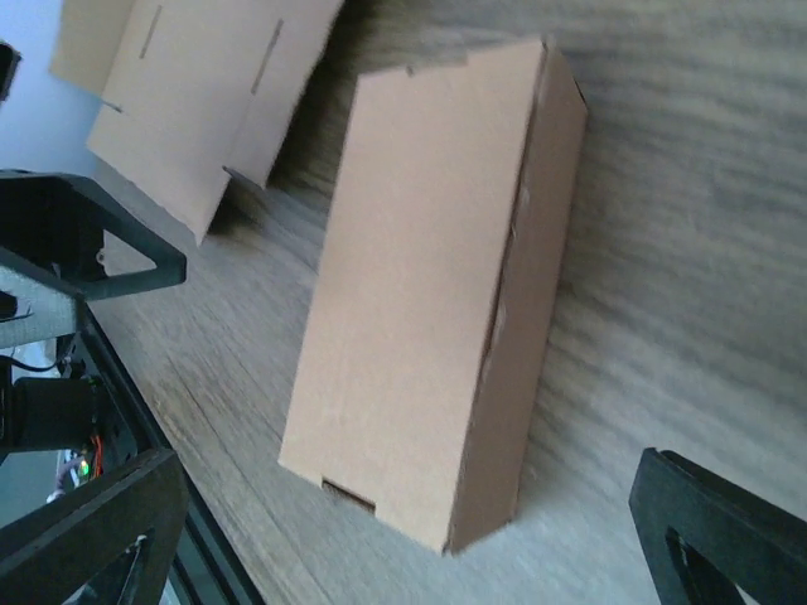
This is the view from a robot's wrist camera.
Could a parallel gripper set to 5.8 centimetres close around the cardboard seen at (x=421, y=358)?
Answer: no
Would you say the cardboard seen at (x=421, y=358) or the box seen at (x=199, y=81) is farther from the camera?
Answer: the box
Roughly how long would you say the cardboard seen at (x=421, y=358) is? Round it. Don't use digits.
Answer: eighteen centimetres
